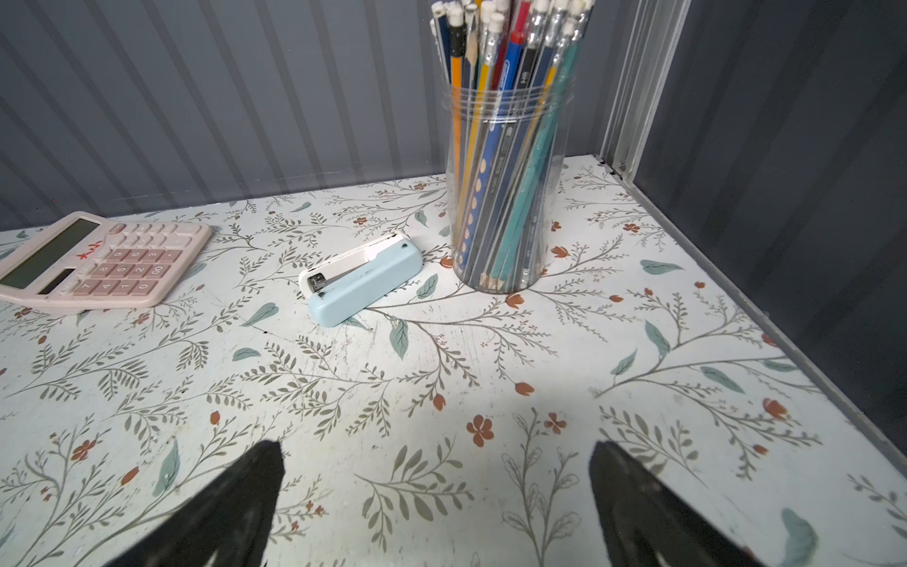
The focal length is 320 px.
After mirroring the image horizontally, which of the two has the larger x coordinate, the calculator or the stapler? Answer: the calculator
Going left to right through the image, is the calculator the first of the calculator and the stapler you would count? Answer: yes
